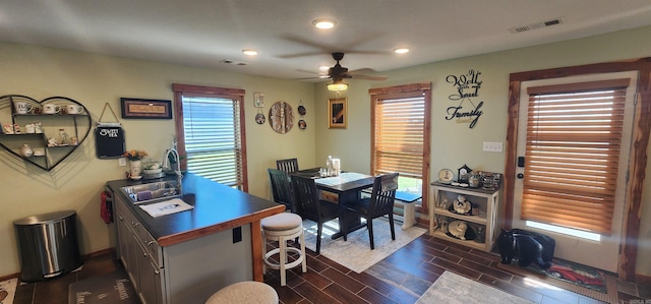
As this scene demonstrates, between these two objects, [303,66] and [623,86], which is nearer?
[623,86]

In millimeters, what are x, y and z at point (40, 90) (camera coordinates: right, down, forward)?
(-2926, -626, 2891)

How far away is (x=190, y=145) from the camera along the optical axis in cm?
401

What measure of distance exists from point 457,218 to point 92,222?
441 centimetres

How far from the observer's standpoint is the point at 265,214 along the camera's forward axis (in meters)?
2.09

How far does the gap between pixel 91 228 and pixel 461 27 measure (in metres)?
4.45

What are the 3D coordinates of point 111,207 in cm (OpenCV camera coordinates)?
(-234, 61, 308)

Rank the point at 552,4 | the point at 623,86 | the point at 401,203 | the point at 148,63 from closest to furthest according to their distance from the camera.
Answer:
1. the point at 552,4
2. the point at 623,86
3. the point at 148,63
4. the point at 401,203

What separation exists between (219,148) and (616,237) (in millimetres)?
4818

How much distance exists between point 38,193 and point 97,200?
0.50 m

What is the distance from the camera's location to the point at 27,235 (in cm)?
271

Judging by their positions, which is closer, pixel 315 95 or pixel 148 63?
pixel 148 63

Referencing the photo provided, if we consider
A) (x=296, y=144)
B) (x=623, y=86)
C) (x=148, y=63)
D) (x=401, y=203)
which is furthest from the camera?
(x=296, y=144)

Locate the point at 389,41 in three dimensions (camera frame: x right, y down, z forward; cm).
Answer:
(63, -110, 280)

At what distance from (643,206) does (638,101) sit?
99cm

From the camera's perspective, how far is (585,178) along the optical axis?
2.89 m

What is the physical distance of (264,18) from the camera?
217 centimetres

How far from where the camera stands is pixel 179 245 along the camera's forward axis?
1743 mm

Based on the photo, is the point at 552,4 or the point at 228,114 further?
the point at 228,114

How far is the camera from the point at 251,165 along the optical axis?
4.68 metres

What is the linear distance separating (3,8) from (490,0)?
3308mm

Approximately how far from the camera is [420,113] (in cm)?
412

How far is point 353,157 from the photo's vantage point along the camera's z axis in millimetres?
5016
